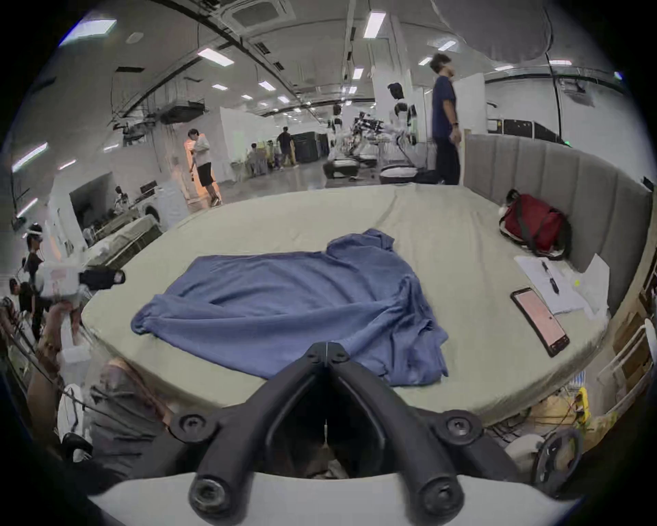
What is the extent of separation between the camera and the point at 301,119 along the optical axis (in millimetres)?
6110

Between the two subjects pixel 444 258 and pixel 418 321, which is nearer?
pixel 418 321

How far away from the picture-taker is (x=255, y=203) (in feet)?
3.532

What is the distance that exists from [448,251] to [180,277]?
758 mm

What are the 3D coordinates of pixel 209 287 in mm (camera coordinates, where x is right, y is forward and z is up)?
(-289, 412, -59)

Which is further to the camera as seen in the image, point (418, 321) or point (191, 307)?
point (191, 307)

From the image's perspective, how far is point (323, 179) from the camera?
12.530 feet

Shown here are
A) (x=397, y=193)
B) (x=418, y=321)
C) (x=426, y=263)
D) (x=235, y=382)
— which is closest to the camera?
(x=235, y=382)

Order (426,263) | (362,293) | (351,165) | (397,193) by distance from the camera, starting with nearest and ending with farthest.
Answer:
(362,293) < (426,263) < (397,193) < (351,165)

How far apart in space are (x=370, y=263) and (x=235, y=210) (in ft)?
3.035

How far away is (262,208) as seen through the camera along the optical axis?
941 mm

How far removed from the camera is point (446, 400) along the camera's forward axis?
0.565ft

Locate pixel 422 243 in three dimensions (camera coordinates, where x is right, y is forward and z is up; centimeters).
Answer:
(24.8, 47.2, 5.1)

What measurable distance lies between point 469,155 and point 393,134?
1.637 metres

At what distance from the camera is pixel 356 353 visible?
243 millimetres

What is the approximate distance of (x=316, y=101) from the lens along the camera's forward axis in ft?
18.898

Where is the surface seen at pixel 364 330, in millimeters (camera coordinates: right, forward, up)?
(52, 267, -97)

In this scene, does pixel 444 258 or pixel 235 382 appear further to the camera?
pixel 444 258

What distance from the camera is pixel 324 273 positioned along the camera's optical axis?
1.310ft

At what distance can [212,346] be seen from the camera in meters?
0.269

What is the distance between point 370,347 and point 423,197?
0.800 metres

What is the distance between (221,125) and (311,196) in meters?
7.047

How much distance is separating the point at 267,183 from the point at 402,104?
3.842 meters
